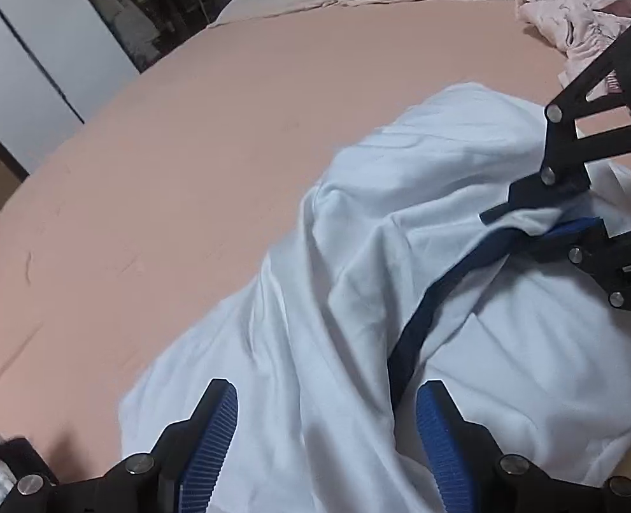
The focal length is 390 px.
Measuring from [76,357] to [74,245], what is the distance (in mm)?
243

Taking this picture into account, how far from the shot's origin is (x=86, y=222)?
1.800 ft

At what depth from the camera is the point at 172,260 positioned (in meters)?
0.369

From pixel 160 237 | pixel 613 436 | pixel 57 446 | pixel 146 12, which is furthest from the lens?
pixel 146 12

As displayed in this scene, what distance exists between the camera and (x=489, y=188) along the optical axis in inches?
6.85

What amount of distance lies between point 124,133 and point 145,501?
871mm

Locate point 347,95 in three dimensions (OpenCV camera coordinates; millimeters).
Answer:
(37, -189, 433)

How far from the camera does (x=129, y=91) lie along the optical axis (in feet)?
3.662

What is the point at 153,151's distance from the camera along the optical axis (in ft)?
1.950

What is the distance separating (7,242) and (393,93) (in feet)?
3.108

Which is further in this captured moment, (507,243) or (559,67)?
(559,67)

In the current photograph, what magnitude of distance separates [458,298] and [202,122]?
519mm

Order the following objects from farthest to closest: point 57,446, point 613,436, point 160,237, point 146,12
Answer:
point 146,12 → point 160,237 → point 57,446 → point 613,436

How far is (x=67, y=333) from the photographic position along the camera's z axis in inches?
14.94

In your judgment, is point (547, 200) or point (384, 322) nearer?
point (547, 200)

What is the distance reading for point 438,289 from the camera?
0.175m

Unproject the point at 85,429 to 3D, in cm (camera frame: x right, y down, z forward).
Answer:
(-20.4, 14.7, 27.8)

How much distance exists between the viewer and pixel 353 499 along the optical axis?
0.130 meters

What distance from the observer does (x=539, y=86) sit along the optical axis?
12.23 inches

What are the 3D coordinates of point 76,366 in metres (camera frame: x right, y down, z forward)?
(-0.244, 0.107, 0.336)

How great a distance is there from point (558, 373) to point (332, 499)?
0.349 ft

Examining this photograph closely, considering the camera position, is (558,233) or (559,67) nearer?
(558,233)

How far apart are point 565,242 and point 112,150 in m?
0.827
